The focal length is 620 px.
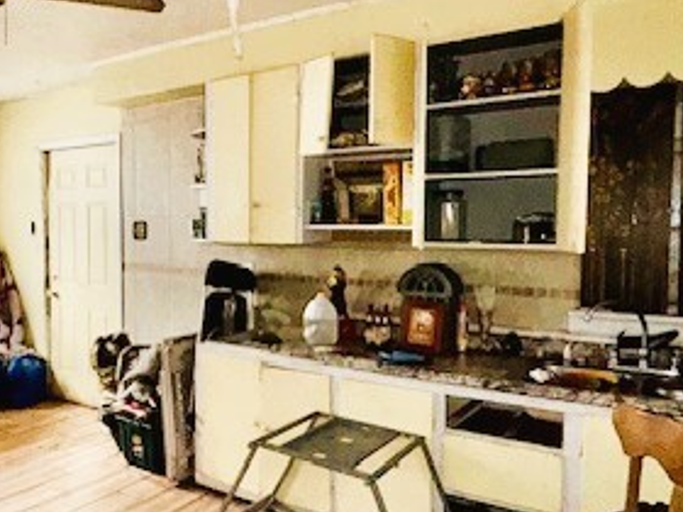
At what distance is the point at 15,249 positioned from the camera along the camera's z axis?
5.22 metres

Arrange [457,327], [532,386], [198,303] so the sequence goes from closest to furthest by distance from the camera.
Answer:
[532,386] → [457,327] → [198,303]

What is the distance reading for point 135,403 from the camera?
3.76 m

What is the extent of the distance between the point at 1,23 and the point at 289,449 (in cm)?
295

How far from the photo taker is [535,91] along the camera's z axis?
120 inches

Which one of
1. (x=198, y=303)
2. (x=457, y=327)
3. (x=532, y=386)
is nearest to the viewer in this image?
(x=532, y=386)

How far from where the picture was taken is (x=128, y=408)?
147 inches

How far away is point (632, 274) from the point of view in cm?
309

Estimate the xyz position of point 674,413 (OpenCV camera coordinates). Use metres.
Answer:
(1.07, 0.54, 2.43)

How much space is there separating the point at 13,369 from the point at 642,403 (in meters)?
4.42

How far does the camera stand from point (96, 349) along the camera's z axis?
4.43 m

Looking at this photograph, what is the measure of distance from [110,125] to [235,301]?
1891 mm

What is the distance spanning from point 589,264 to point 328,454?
1536mm

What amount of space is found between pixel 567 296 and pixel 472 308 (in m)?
0.42

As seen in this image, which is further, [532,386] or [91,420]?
[91,420]

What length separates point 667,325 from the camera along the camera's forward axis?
303 centimetres

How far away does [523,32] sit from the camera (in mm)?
3158

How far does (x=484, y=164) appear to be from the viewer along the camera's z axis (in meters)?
3.25

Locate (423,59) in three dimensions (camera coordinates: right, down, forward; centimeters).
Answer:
(34, -96, 322)

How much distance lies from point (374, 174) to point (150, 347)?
1907 millimetres

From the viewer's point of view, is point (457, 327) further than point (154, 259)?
No

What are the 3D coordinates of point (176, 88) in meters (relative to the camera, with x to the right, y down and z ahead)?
(-1.19, -1.17, 4.19)

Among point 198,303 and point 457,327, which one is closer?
point 457,327
